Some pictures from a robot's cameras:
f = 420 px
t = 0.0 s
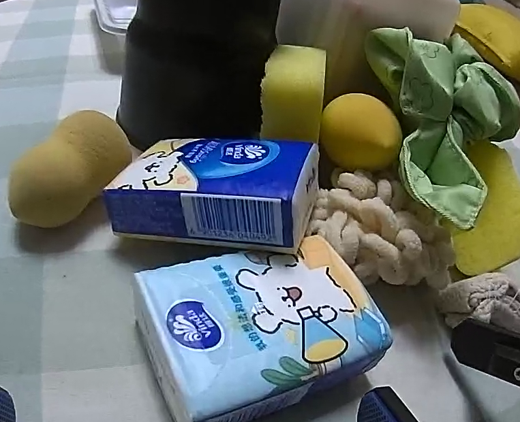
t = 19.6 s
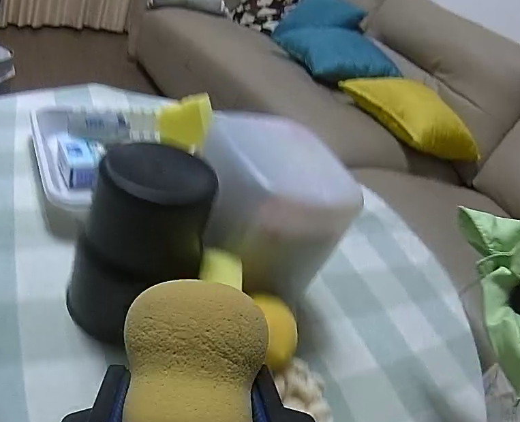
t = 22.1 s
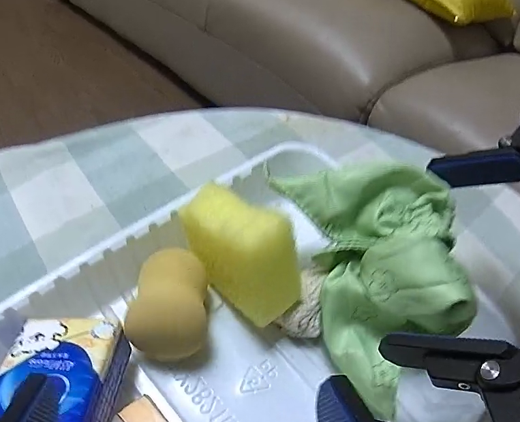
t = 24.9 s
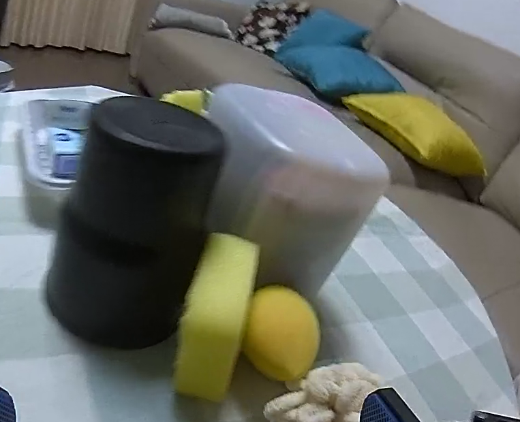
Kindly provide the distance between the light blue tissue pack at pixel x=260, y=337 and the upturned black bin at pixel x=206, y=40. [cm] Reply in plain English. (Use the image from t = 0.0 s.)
Straight-line distance, the light blue tissue pack at pixel x=260, y=337 to the upturned black bin at pixel x=206, y=40: 13.1 cm.
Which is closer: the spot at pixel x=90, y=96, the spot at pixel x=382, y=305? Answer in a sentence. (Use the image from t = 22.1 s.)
Looking at the spot at pixel x=90, y=96 and the spot at pixel x=382, y=305, the camera sits closer to the spot at pixel x=382, y=305.
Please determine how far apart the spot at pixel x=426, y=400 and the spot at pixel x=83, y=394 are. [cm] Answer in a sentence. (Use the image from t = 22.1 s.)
A string stretched from the spot at pixel x=426, y=400 to the spot at pixel x=83, y=394 would measure 17.7 cm.
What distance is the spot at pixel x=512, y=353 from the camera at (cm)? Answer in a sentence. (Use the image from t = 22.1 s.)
The distance between the lens and the spot at pixel x=512, y=353 is 12.2 cm.
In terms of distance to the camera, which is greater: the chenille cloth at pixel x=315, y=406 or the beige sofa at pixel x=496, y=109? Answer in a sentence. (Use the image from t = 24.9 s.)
In terms of distance to the camera, between the chenille cloth at pixel x=315, y=406 and the beige sofa at pixel x=496, y=109 the larger belongs to the beige sofa.
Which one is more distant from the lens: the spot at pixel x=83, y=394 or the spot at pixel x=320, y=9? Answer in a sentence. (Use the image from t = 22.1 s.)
Between the spot at pixel x=83, y=394 and the spot at pixel x=320, y=9, the object deeper in the scene is the spot at pixel x=320, y=9.
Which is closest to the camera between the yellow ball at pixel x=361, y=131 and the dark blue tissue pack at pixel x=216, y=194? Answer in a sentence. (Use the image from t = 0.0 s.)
Of the yellow ball at pixel x=361, y=131 and the dark blue tissue pack at pixel x=216, y=194, the shallower in depth is the dark blue tissue pack.
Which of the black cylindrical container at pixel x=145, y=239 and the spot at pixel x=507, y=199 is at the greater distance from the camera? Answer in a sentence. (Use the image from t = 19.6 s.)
Given the black cylindrical container at pixel x=145, y=239 and the spot at pixel x=507, y=199, the farther one from the lens is the spot at pixel x=507, y=199.
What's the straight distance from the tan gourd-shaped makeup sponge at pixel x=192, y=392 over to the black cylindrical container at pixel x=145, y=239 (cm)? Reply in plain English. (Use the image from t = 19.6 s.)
Straight-line distance, the tan gourd-shaped makeup sponge at pixel x=192, y=392 to the black cylindrical container at pixel x=145, y=239: 13.4 cm.
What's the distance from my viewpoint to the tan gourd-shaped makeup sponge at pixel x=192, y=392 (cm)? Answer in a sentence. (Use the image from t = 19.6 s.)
Looking through the camera, the tan gourd-shaped makeup sponge at pixel x=192, y=392 is about 8.9 cm away.
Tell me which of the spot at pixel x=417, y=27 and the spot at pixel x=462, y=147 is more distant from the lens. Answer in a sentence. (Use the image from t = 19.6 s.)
Comparing the spot at pixel x=417, y=27 with the spot at pixel x=462, y=147, the object at greater depth is the spot at pixel x=417, y=27.
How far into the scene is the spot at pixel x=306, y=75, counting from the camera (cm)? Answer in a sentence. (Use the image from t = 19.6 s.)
The spot at pixel x=306, y=75 has a depth from the camera of 140.4 cm.
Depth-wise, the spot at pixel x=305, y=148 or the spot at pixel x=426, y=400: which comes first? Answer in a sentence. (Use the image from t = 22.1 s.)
The spot at pixel x=305, y=148 and the spot at pixel x=426, y=400 differ in depth, and the closer of them is the spot at pixel x=426, y=400.
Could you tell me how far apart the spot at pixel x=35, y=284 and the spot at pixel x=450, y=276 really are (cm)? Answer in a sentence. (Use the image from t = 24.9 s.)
The spot at pixel x=35, y=284 and the spot at pixel x=450, y=276 are 41.1 cm apart.
